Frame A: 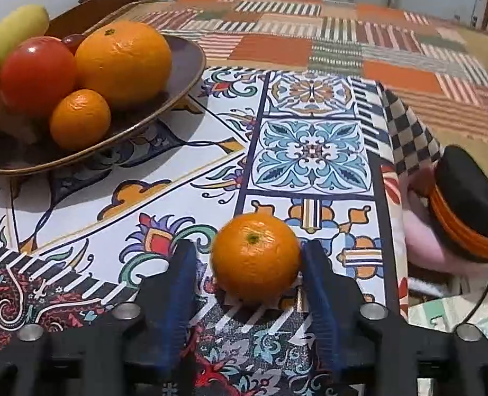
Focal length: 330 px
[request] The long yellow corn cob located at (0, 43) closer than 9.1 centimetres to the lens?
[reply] no
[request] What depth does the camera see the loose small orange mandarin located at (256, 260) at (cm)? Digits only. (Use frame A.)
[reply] 11.0
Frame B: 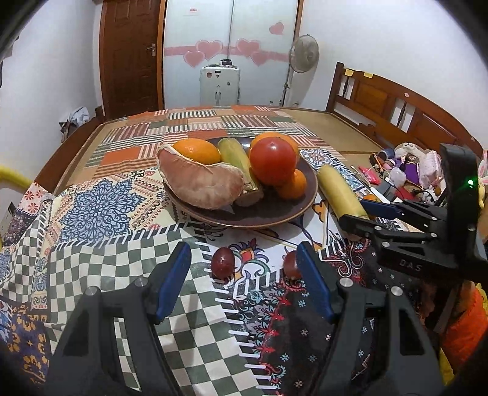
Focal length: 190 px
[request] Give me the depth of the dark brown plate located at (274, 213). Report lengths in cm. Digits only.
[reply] 19.1
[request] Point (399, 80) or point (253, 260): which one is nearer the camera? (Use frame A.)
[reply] point (253, 260)
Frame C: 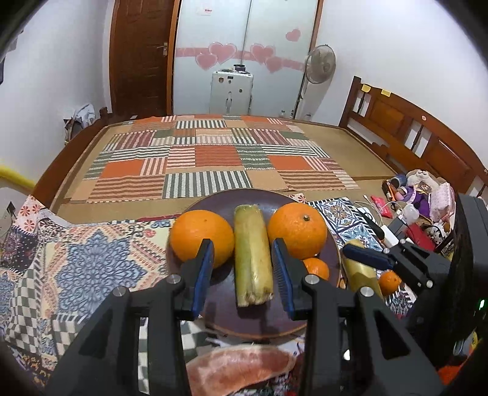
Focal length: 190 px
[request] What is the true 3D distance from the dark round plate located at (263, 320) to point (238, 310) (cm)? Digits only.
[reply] 2.5
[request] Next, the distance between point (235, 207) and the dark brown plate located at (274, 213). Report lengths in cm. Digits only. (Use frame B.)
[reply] 4.2
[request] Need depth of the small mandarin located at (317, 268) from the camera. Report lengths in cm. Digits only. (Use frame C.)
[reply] 15.9
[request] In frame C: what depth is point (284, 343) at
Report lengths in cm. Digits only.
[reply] 13.7
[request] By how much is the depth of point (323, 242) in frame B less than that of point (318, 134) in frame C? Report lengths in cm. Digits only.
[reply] 98.1
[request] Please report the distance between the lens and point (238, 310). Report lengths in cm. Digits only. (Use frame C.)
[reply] 15.3
